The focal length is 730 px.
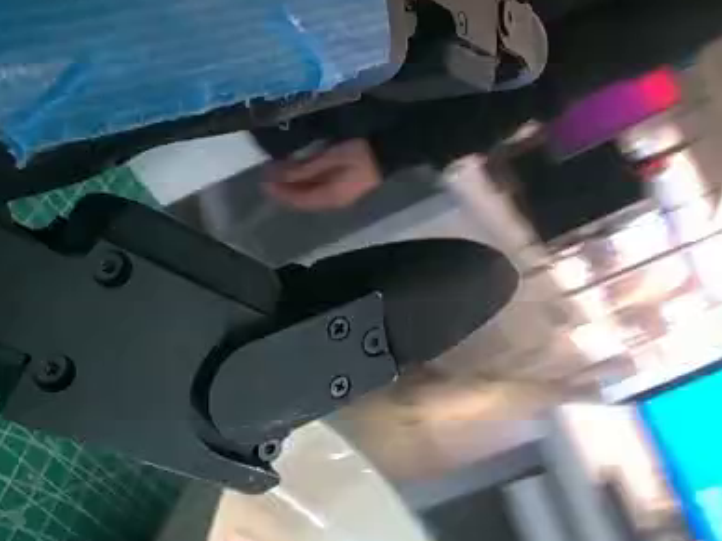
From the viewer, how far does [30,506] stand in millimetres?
263

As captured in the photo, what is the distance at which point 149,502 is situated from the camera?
1.046 feet

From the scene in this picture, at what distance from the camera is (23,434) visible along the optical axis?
272 mm

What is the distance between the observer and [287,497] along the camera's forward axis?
0.372 m

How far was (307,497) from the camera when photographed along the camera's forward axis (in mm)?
381

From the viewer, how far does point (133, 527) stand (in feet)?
0.999

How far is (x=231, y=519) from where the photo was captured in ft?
1.134

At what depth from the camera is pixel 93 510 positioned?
28.9 cm

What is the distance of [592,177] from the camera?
2173 millimetres
